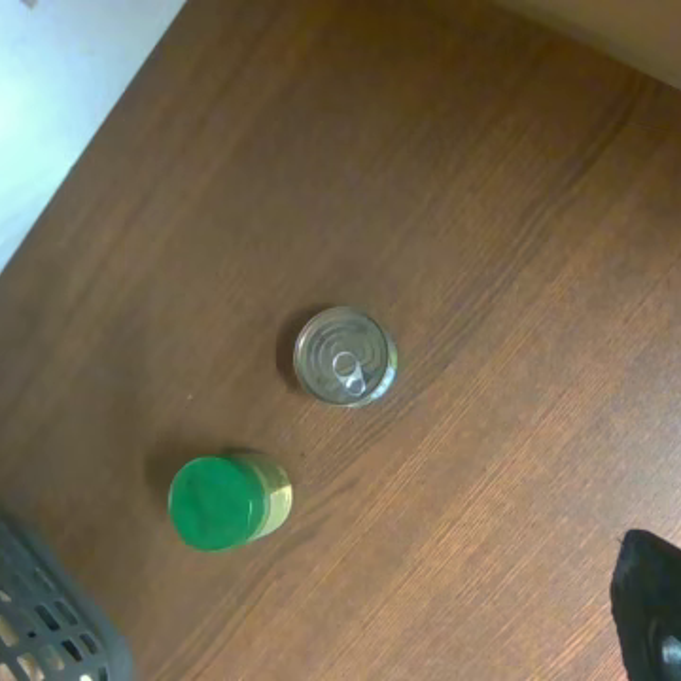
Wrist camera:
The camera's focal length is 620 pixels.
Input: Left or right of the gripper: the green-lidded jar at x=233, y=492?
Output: left
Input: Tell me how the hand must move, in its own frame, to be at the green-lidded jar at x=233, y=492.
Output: left: 4.8 cm, down: 20.1 cm and forward: 26.8 cm
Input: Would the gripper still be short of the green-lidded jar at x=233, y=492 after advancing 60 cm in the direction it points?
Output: no
